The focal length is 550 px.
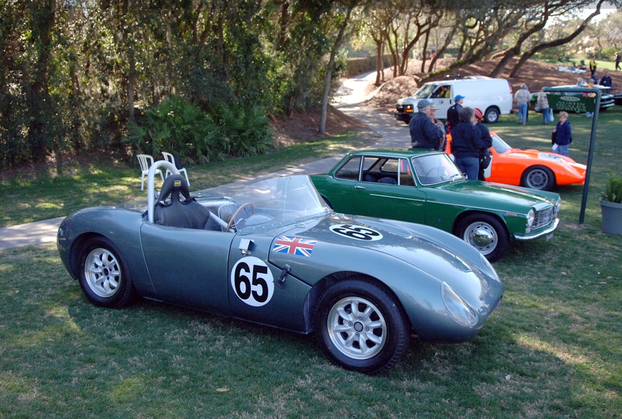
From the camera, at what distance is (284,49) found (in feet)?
70.3

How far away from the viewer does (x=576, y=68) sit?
3951cm

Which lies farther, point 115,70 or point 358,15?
point 358,15

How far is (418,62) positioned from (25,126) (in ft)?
129

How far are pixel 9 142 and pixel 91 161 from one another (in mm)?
2415

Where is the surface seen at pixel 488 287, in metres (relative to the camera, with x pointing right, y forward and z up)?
(1.40, 4.31, -0.62)

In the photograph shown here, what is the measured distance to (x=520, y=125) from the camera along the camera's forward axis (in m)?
23.8

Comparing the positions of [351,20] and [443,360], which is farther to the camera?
[351,20]

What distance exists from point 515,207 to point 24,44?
12144 mm

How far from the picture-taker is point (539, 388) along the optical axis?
3.90 metres

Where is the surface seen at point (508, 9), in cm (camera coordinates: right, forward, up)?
(1030, 2855, 1044)

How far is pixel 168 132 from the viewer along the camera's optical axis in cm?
1517

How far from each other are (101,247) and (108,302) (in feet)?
1.71

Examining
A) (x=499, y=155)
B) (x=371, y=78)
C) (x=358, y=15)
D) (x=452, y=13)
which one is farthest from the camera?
(x=371, y=78)

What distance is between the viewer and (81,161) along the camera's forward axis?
588 inches

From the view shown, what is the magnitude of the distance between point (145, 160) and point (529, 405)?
10.4m

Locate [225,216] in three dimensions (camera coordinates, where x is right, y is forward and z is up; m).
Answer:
(-0.81, 5.14, -0.06)

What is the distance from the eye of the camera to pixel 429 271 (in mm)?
4033

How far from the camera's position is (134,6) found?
1570 centimetres

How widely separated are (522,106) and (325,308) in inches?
895

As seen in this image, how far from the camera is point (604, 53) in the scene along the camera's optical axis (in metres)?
63.9

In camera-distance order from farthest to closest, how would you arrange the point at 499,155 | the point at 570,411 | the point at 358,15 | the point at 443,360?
the point at 358,15 → the point at 499,155 → the point at 443,360 → the point at 570,411

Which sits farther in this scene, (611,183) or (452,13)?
(452,13)
